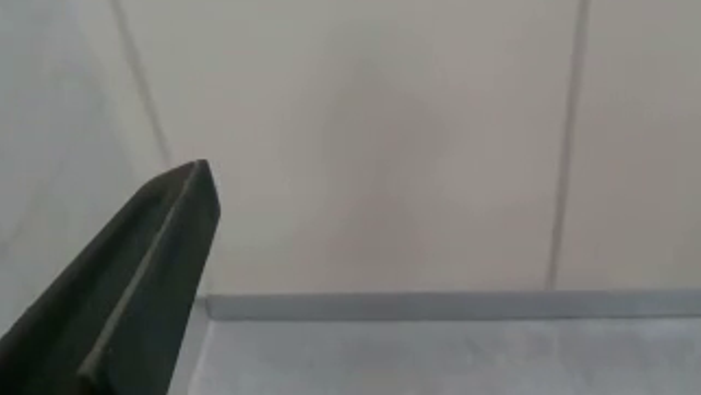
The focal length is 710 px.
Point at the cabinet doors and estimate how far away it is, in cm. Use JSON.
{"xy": [387, 29], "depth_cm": 59.5}
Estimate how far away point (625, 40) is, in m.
0.607
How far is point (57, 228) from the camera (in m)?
0.568
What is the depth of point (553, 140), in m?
0.672
